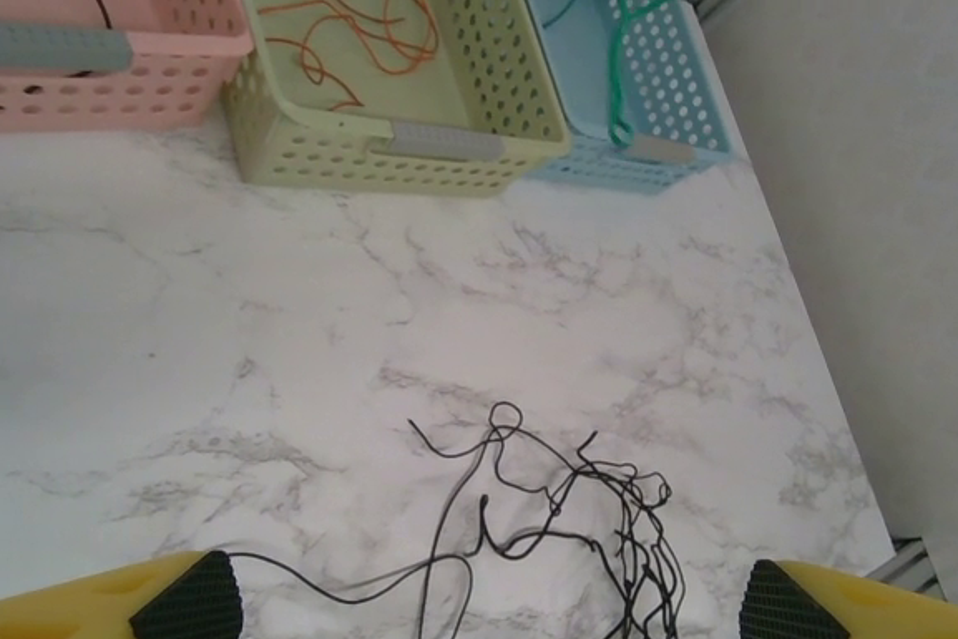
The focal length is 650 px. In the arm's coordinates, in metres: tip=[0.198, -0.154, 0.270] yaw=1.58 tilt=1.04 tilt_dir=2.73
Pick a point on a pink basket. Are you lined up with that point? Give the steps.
Pink basket: pixel (191, 39)
Going straight down, the gripper lands at: (170, 630)
Error right in the image ~ -0.054 m, after correcting for the viewing angle (in raw pixels, the point is right of the landing spot)
Error up in the image ~ 0.255 m
Image right, in the arm's axes = (cos(yaw), sin(yaw)) = (cos(1.58), sin(1.58)) = (-0.009, 1.000)
Image up, in the arm's axes = (-sin(yaw), cos(yaw)) = (-1.000, -0.009)
Move = error right * image right + error up * image up = -0.054 * (-0.009, 1.000) + 0.255 * (-1.000, -0.009) = (-0.255, -0.056) m
Goal = tip + move = (0.198, -0.154) + (-0.255, -0.056) = (-0.057, -0.210) m
Length of the move = sqrt((-0.255)**2 + (-0.056)**2) = 0.261 m
Lined up (within 0.02 m)? 0.261 >= 0.02, so no
